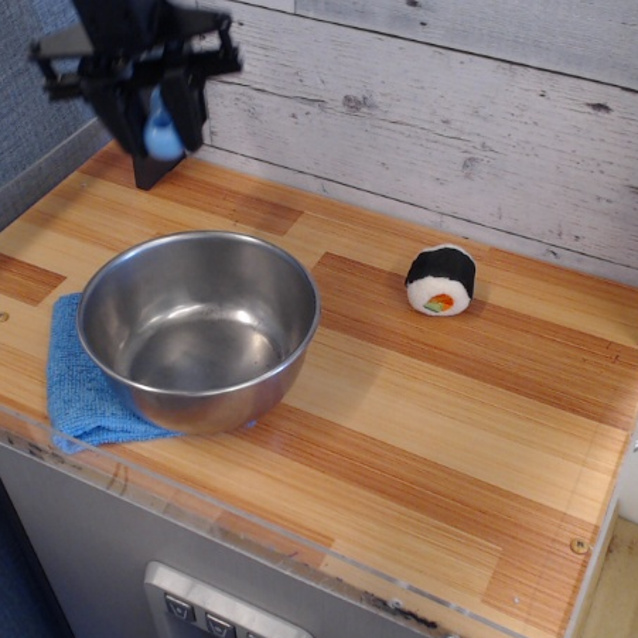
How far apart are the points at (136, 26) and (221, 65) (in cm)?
4.5
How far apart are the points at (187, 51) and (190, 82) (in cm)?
1.5
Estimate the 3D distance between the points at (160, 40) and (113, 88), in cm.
3.8
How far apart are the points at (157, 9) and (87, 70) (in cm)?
4.5
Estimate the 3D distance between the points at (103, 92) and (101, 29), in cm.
3.4
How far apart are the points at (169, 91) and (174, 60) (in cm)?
1.5
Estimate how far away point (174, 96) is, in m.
0.422
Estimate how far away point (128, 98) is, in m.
0.446
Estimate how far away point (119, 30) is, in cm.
39.5
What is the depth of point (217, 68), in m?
0.420
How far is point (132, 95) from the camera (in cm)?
44.8
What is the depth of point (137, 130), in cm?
45.0
